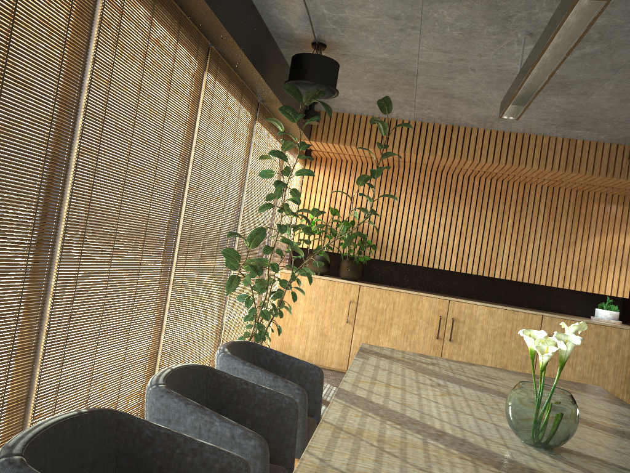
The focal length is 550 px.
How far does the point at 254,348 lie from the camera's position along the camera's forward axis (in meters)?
3.71

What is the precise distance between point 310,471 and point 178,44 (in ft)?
10.0

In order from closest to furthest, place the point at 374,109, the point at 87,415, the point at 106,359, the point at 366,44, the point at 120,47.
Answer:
the point at 87,415 < the point at 120,47 < the point at 106,359 < the point at 366,44 < the point at 374,109

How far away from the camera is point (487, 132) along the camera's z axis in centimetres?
698

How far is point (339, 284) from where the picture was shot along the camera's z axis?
771 centimetres

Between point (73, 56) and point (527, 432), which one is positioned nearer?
point (527, 432)

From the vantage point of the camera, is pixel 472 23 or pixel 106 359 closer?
pixel 106 359

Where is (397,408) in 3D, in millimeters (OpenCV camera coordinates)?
(385, 805, 2556)

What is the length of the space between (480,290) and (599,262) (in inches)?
65.8

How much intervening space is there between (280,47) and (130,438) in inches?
165

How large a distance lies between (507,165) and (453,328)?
2.27 m

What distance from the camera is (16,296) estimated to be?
8.30ft

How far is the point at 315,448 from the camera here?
6.14 ft

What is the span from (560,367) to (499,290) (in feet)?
20.0

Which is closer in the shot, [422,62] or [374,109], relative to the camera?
[422,62]

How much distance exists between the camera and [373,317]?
7.61m

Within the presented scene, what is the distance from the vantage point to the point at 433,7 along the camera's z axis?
3.99 m

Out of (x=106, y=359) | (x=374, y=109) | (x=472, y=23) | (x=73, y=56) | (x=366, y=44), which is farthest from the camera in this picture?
(x=374, y=109)

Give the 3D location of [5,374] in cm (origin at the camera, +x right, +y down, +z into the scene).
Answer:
(-144, 64, 254)

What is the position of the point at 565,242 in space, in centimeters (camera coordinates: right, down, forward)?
(359, 8, 783)

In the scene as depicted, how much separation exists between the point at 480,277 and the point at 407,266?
43.0 inches

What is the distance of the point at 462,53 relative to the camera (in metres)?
4.74

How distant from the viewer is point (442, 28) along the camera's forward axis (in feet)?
14.1
